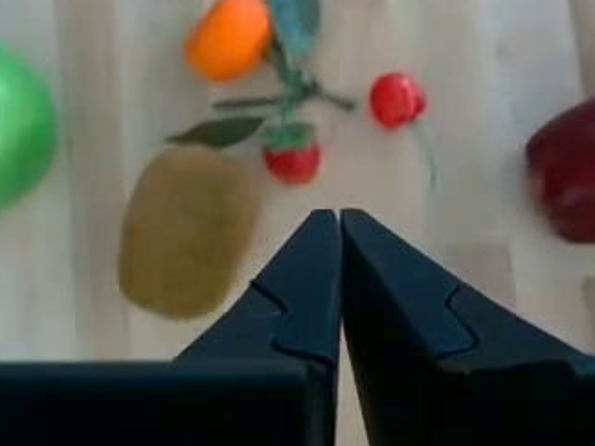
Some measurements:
| width across the brown fuzzy toy kiwi | 5.1 centimeters |
